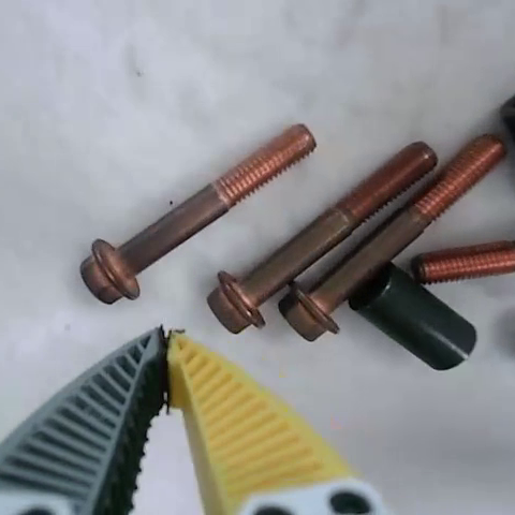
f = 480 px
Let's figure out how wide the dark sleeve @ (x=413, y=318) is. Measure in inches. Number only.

0.7

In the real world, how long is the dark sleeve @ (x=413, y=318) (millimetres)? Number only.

37

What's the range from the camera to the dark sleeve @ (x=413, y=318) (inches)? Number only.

5.7

